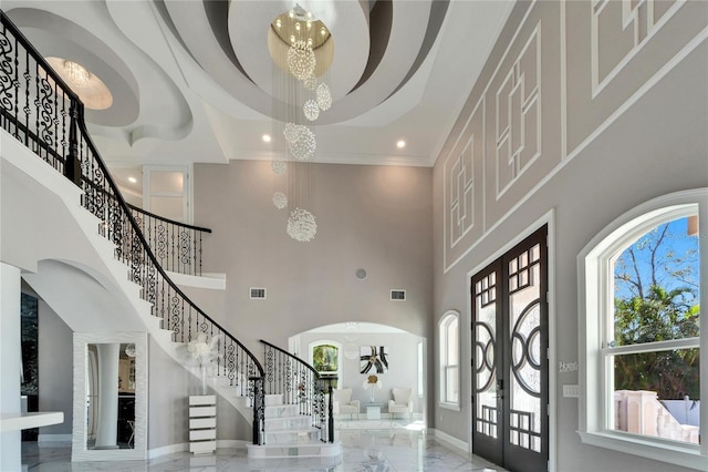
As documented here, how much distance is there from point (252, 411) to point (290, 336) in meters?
2.17

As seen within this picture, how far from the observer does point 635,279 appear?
3787 millimetres

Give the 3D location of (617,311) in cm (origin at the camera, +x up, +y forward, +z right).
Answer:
(-59, 396, 205)

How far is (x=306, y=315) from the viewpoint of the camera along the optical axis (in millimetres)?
10781

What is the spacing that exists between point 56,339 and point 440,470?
7671 millimetres

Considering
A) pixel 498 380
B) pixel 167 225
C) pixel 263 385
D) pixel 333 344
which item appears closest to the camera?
pixel 498 380

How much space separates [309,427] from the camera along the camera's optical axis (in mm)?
8609

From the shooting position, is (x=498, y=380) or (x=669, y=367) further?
(x=498, y=380)

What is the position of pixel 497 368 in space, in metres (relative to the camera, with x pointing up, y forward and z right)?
(-1.78, 6.86, 1.93)

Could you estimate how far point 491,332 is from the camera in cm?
720

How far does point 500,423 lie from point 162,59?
22.7 feet

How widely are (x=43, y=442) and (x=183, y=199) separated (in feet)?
17.2

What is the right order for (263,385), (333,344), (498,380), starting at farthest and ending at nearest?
1. (333,344)
2. (263,385)
3. (498,380)

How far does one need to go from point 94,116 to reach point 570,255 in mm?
8351

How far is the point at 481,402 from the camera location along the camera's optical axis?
756cm

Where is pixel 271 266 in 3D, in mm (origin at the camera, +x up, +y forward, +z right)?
(-647, 10859, -1753)

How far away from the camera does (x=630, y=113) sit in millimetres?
3709

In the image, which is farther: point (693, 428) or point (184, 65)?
point (184, 65)

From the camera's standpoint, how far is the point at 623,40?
3.81 metres

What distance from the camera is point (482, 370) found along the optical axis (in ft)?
24.8

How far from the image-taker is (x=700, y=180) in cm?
296

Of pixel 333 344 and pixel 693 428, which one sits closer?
pixel 693 428

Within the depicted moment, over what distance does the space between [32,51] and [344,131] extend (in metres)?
5.99
